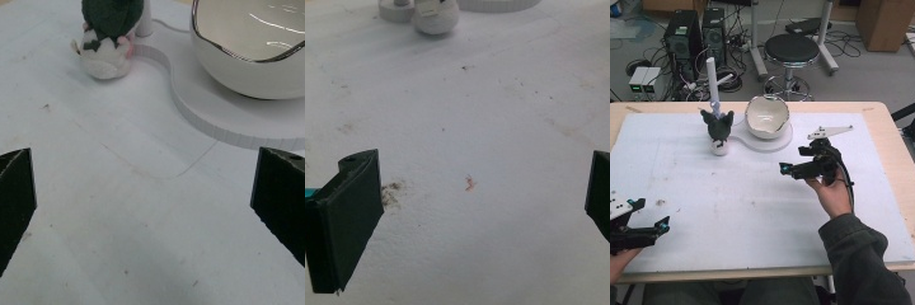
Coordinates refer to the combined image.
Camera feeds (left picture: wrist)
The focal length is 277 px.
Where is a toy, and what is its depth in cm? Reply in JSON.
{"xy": [109, 32], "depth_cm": 26.6}
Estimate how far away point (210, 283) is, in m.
0.17
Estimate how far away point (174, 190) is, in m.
0.21
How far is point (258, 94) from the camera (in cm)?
21.1
